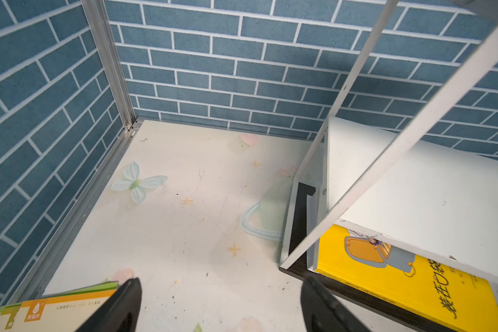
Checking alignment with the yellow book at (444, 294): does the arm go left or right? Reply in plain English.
From what I can see, right.
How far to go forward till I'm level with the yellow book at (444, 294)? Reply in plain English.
9 cm forward.
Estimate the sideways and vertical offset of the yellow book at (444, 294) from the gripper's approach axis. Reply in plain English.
You'd move 29 cm right and 16 cm down.
